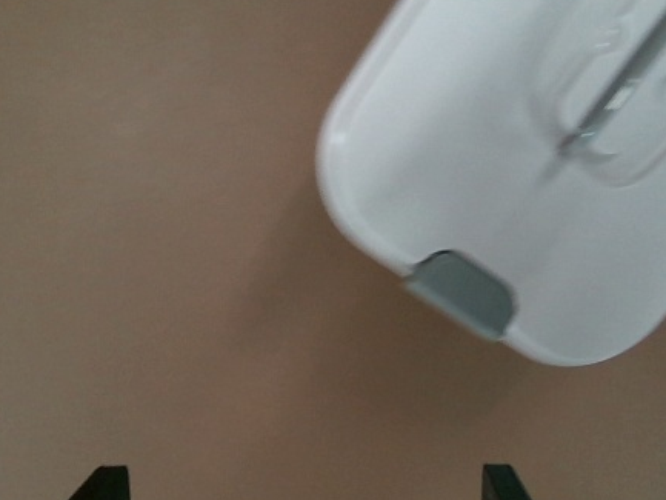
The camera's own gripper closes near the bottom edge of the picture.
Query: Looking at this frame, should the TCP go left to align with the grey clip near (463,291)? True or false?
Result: false
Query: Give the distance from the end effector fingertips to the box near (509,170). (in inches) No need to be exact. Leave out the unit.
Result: 8
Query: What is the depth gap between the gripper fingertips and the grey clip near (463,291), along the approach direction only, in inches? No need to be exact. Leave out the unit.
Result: 6
